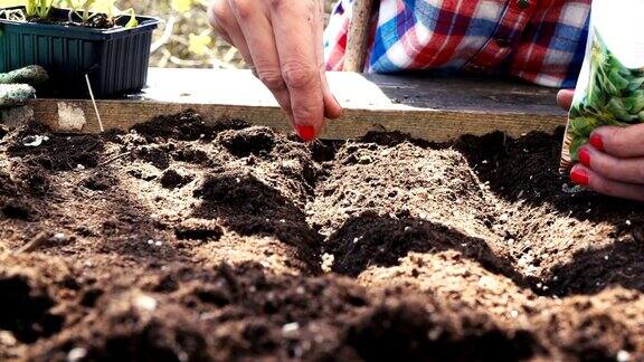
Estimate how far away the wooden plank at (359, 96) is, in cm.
100.2
